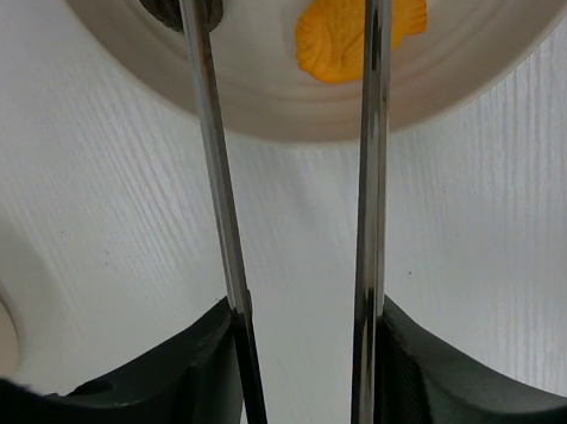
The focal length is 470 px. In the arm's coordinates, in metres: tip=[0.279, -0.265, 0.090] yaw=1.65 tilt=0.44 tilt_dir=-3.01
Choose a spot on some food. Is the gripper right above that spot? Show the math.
Food: at (329, 27)
Going straight down, the gripper lands at: (311, 213)
Offset right in the image: about 0.007 m
Offset up in the image: about 0.080 m
Image right, in the arm's axes = (cos(yaw), sin(yaw)) = (cos(1.65), sin(1.65)) = (-0.079, 0.997)
Image up, in the arm's axes = (-sin(yaw), cos(yaw)) = (-0.997, -0.079)
Move = offset right * image right + offset up * image up = 0.007 * (-0.079, 0.997) + 0.080 * (-0.997, -0.079) = (-0.080, 0.001) m
Goal = tip + move = (0.279, -0.265) + (-0.080, 0.001) = (0.199, -0.264) m
Length of the move = sqrt((-0.080)^2 + 0.001^2) = 0.080 m
Lined up (within 0.02 m)? 0.080 >= 0.02, so no
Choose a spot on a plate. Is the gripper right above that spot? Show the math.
Plate: at (493, 4)
Going straight down, the gripper lands at: (311, 213)
Offset right in the image: about 0.067 m
Offset up in the image: about 0.088 m
Image right, in the arm's axes = (cos(yaw), sin(yaw)) = (cos(1.65), sin(1.65)) = (-0.079, 0.997)
Image up, in the arm's axes = (-sin(yaw), cos(yaw)) = (-0.997, -0.079)
Move = offset right * image right + offset up * image up = 0.067 * (-0.079, 0.997) + 0.088 * (-0.997, -0.079) = (-0.093, 0.060) m
Goal = tip + move = (0.279, -0.265) + (-0.093, 0.060) = (0.186, -0.205) m
Length of the move = sqrt((-0.093)^2 + 0.060^2) = 0.111 m
Lined up (within 0.02 m)? 0.111 >= 0.02, so no
